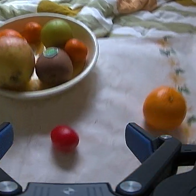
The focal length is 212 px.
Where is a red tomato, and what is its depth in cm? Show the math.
Pixel: (64, 138)
Edges: (51, 139), (79, 139)
Size in the image = 79 - 51 = 28 px
True size ≈ 3.1 cm
Distance from the camera = focal length × true size / size in the image = 212 × 3.1 / 28 = 23.5 cm
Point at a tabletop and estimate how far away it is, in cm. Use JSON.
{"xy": [121, 77], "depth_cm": 31.1}
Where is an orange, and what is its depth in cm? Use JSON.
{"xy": [164, 107], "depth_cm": 22.4}
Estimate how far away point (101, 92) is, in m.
0.291
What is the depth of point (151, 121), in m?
0.238
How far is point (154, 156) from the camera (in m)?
0.074
